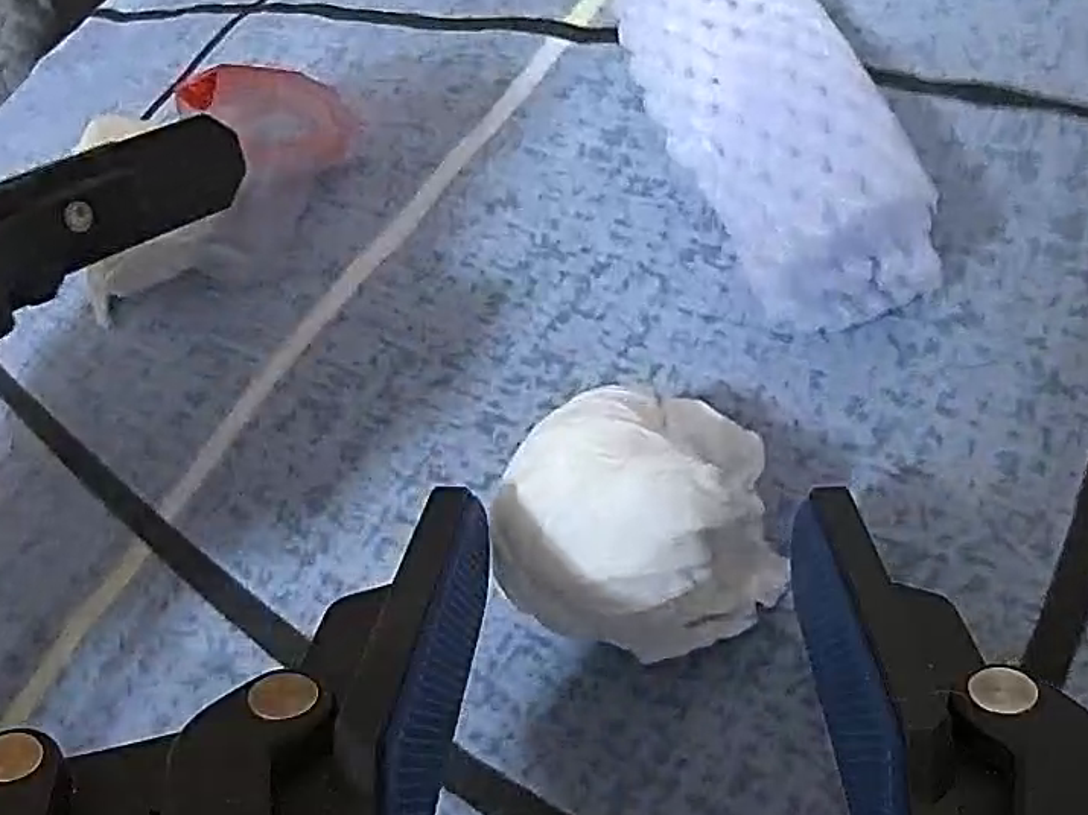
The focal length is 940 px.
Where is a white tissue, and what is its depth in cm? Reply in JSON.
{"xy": [626, 513], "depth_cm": 11.4}
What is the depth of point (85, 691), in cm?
14.2
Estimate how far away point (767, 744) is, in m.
0.11
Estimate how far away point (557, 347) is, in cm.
17.3
